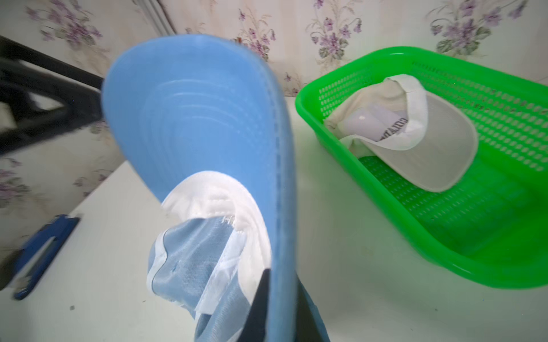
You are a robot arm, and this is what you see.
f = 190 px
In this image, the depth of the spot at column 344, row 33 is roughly 17 inches.
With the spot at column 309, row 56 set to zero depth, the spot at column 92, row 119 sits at -15 inches.
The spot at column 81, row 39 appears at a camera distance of 19 inches.
